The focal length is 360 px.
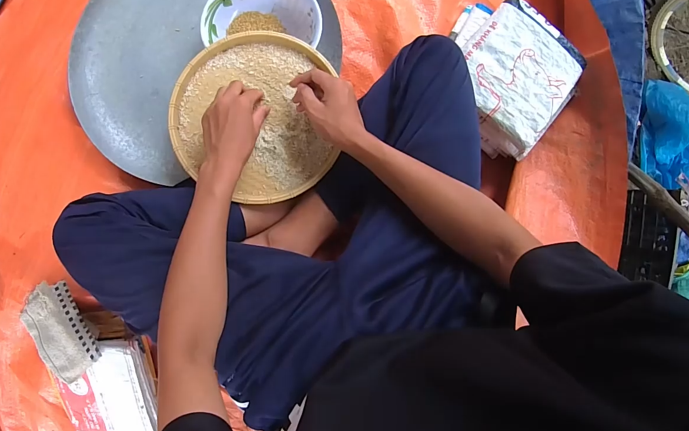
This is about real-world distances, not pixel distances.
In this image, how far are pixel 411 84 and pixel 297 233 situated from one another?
0.919ft

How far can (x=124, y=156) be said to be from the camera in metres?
0.524

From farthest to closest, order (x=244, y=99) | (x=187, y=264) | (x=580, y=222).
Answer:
(x=580, y=222), (x=244, y=99), (x=187, y=264)

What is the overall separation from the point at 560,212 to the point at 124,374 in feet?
2.723

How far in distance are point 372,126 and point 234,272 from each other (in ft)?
0.966

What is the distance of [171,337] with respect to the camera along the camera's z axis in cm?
33.2

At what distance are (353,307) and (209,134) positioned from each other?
0.940ft

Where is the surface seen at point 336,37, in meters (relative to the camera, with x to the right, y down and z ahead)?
(-0.007, -0.310, 0.579)

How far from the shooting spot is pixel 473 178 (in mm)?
484

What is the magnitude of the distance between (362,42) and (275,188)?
1.092ft

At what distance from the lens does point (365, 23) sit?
2.051 ft

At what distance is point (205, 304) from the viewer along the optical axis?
1.191 feet

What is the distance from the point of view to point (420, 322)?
1.234ft

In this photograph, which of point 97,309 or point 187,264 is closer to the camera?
point 187,264

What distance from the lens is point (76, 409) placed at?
1.579ft

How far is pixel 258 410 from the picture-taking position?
1.214 ft

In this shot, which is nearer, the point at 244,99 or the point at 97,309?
the point at 244,99

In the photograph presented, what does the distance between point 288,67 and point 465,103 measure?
0.279 meters

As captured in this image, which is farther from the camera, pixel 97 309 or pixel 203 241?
pixel 97 309

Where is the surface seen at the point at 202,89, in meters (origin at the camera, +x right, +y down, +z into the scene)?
(-0.216, -0.196, 0.505)

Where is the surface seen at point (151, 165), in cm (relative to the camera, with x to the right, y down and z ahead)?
(-32.5, -8.6, 54.7)

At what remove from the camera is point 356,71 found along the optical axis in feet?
2.071

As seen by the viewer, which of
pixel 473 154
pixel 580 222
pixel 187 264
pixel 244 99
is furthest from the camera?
pixel 580 222
